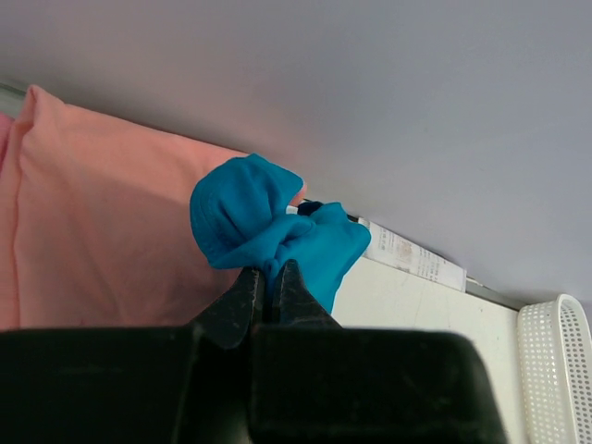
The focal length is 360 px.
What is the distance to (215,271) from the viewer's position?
29.6 cm

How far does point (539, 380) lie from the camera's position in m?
0.711

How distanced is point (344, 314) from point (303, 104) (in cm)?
26.7

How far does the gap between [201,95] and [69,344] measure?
0.259 metres

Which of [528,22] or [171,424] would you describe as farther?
[528,22]

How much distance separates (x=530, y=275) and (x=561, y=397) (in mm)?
247

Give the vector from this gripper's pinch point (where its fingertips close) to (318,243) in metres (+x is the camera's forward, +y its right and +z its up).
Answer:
(0.006, 0.018, 0.009)

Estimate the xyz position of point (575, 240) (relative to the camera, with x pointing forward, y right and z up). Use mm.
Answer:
(473, 378, -20)

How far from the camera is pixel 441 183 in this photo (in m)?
0.375

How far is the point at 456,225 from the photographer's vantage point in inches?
18.99

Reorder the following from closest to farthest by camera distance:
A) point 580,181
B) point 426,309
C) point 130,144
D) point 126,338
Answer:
point 126,338, point 130,144, point 580,181, point 426,309

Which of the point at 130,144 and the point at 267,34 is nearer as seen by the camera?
the point at 267,34

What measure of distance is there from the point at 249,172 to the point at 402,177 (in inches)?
10.63

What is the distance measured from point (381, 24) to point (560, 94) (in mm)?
130

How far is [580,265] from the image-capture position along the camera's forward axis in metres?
0.570

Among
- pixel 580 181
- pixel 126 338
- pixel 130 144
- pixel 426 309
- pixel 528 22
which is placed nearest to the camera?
pixel 126 338

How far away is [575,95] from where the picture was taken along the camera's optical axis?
0.742ft

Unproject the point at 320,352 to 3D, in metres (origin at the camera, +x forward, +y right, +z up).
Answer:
(0.033, 0.003, -0.012)

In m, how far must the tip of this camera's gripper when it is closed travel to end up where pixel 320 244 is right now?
0.022

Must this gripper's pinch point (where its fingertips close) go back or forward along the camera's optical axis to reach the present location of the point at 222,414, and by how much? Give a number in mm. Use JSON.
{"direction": "back", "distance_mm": 91}

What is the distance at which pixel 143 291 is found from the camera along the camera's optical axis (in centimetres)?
25.6

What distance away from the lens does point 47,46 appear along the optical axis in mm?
223

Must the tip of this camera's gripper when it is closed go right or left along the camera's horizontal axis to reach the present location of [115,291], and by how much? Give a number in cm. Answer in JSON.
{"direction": "left", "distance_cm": 11.2}

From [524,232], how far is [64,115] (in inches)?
20.45

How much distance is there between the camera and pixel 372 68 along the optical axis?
22.5 cm

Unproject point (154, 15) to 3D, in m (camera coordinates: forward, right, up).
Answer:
(0.196, -0.074, 0.115)

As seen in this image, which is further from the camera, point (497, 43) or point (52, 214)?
point (52, 214)
